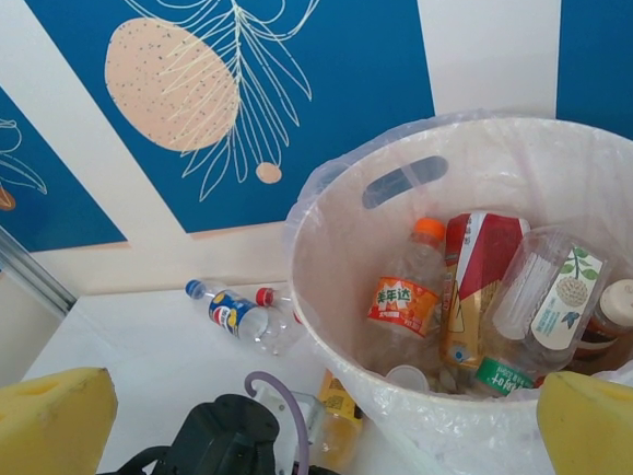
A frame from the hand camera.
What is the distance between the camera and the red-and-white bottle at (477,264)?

Around 14.7 in.

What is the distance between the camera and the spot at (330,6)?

Around 16.7 in.

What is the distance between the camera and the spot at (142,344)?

Around 29.1 in.

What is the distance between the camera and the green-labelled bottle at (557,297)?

Around 12.4 in.

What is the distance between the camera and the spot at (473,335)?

Around 14.3 in.

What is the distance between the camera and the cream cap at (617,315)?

Around 12.3 in.

